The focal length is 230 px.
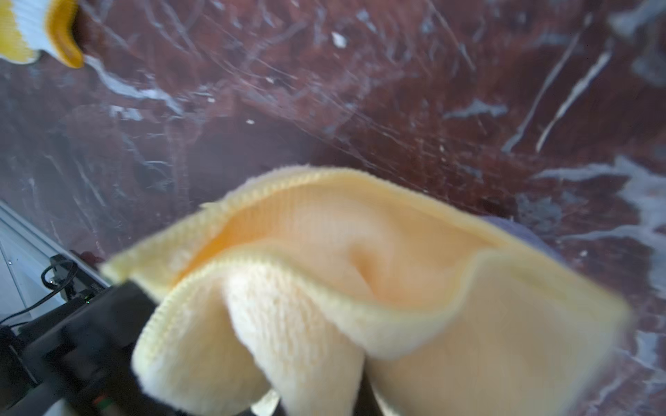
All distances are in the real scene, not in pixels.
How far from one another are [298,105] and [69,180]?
0.291 metres

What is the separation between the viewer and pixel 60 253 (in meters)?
0.324

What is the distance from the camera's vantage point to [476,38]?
89 millimetres

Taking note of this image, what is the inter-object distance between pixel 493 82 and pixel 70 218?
0.419 m

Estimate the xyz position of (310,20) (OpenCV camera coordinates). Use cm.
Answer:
(-0.8, -8.2, 11.0)

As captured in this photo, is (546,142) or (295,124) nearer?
(546,142)

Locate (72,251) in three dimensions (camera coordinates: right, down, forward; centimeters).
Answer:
(-33.6, 5.4, 30.8)

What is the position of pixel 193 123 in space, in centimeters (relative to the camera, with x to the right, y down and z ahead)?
(-9.0, -5.3, 15.7)

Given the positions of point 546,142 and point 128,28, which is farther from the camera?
point 128,28

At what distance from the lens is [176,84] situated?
153mm

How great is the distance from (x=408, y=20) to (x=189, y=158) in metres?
0.156

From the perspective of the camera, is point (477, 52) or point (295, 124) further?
point (295, 124)

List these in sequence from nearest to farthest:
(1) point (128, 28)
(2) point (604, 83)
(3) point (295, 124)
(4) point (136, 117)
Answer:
(2) point (604, 83) → (3) point (295, 124) → (1) point (128, 28) → (4) point (136, 117)

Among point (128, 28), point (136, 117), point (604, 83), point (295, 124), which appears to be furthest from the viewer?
point (136, 117)

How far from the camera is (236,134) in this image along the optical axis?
0.481ft

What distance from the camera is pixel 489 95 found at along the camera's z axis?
3.66 inches

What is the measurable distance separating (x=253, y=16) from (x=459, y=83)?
0.344ft

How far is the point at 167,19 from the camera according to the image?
14.0 centimetres

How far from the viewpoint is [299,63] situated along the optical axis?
0.118 m

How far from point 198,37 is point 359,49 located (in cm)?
9.8

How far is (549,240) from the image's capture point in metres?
0.100

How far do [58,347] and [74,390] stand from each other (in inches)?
0.71

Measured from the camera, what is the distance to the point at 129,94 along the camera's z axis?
6.82 inches
